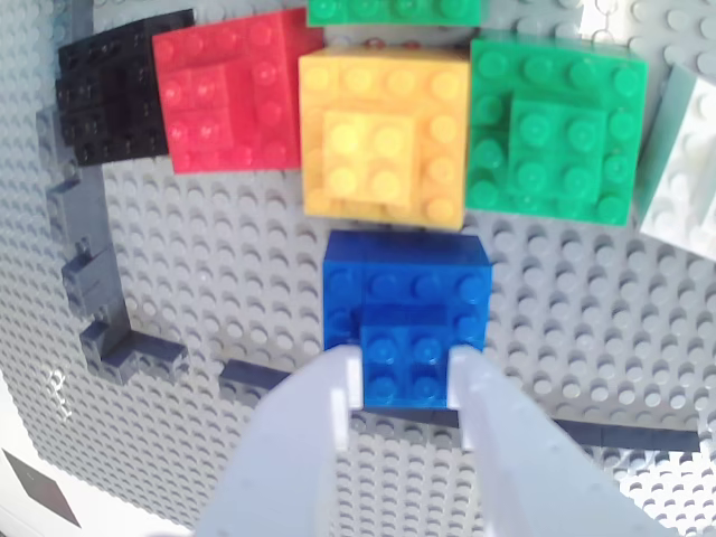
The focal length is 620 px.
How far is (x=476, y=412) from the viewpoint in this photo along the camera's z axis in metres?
0.098

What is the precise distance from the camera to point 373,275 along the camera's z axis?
12.0cm

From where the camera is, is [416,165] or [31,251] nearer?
[416,165]

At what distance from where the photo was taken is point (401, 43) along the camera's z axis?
0.410 feet

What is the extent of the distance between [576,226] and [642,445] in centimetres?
6.7

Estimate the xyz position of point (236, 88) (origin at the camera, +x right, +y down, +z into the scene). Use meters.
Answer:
(-0.030, -0.030, 0.110)

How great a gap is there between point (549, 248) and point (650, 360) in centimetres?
4.3

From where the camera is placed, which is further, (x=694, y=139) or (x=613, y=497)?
(x=694, y=139)

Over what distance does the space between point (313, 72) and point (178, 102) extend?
2.7 cm

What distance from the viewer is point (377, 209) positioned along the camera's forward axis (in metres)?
0.120

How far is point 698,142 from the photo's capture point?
0.317 feet

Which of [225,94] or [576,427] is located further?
[576,427]

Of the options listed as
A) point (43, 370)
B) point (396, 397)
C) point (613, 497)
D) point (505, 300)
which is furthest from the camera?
point (43, 370)

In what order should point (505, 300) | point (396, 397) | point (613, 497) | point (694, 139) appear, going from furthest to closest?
1. point (505, 300)
2. point (396, 397)
3. point (694, 139)
4. point (613, 497)

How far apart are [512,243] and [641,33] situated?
0.190ft

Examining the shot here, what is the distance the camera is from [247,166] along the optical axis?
0.409 ft

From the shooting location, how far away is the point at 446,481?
18.2 centimetres

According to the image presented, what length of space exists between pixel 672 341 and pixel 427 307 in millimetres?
69

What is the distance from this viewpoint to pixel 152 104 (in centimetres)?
12.5

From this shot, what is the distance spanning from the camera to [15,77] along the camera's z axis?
0.160 meters

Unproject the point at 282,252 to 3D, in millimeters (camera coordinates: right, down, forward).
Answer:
(-28, 2, 158)

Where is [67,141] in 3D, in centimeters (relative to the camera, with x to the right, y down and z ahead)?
(-7.6, -2.4, 12.2)

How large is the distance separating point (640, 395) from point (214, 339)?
0.125 m
